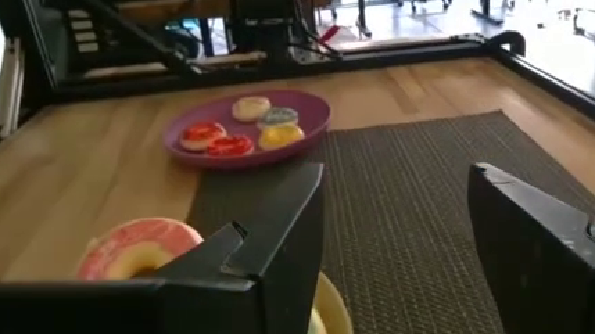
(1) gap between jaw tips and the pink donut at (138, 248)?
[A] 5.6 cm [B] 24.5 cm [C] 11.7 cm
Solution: [B]
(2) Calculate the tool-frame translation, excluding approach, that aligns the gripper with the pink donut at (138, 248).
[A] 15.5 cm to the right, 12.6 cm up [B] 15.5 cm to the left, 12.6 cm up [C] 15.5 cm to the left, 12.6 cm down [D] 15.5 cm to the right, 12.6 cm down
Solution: [C]
